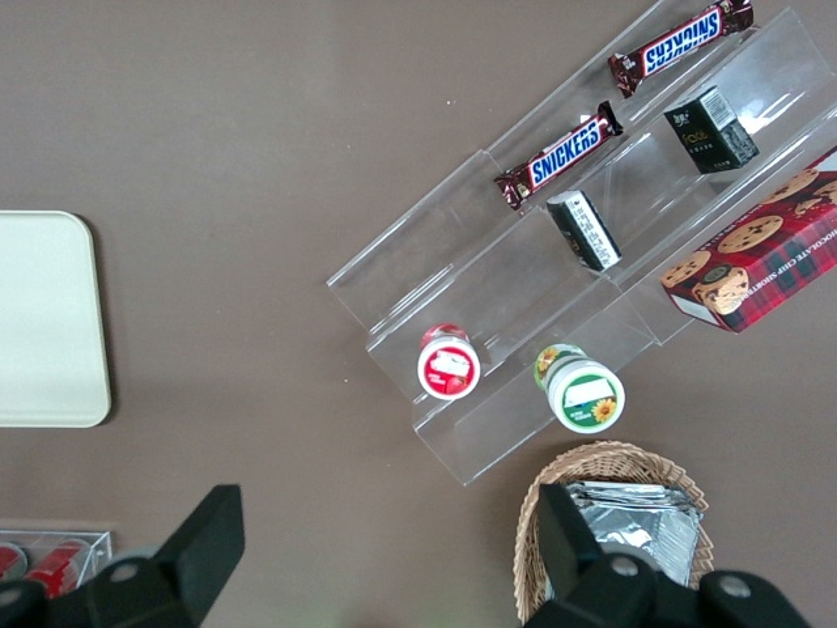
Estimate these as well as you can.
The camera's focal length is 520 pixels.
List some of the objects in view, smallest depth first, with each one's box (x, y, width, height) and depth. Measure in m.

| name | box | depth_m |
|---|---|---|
| white red-labeled jar | [534, 344, 91, 90] | 0.370 |
| white red-labeled jar | [417, 323, 64, 77] | 0.400 |
| small black box | [547, 191, 74, 81] | 0.426 |
| brown chocolate bar | [493, 101, 130, 108] | 0.509 |
| silver foil package | [566, 481, 136, 105] | 0.575 |
| clear acrylic tiered shelf | [328, 0, 509, 484] | 0.591 |
| round wicker basket | [514, 441, 199, 182] | 0.624 |

